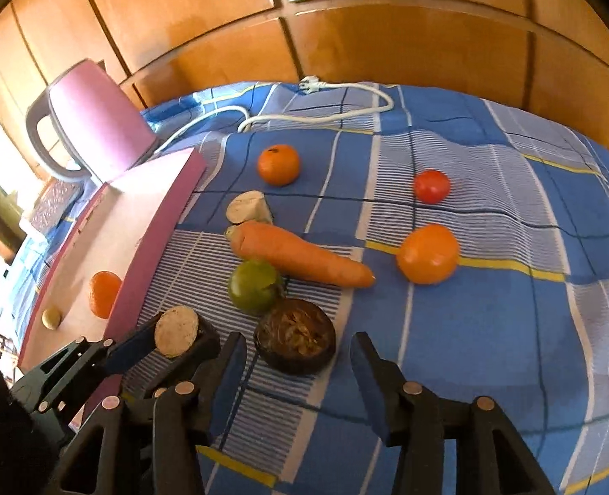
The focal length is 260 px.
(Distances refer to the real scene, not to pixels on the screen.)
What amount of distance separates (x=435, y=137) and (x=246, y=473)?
1.033 feet

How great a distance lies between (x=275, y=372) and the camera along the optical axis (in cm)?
13.0

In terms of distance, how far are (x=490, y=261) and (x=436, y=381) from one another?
3.50 inches

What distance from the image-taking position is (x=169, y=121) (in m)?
0.458

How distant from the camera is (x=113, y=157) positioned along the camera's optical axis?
0.320m

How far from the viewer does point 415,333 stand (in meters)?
0.128

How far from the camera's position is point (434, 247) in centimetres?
13.1

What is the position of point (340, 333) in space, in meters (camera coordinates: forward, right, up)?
(0.138, 0.020, -0.048)

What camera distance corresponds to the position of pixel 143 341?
0.128 metres

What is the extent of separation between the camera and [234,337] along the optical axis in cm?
10.6

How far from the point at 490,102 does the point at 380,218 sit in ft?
1.004

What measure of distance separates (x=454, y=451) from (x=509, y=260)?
126mm

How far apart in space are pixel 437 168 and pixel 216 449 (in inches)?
10.47

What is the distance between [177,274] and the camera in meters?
0.192

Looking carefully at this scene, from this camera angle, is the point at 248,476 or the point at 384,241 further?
the point at 384,241

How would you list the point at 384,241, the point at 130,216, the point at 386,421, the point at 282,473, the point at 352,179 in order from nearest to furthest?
the point at 386,421
the point at 282,473
the point at 384,241
the point at 352,179
the point at 130,216

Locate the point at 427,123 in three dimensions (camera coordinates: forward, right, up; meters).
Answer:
(0.246, 0.138, 0.142)

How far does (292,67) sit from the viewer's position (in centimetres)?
36.1

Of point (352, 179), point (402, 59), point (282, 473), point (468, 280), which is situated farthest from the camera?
point (402, 59)

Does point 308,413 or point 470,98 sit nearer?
point 308,413

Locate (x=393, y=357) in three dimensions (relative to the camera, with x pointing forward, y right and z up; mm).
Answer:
(123, 47, -57)

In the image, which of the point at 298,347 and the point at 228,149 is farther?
the point at 228,149

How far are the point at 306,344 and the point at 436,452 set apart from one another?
3.24 inches
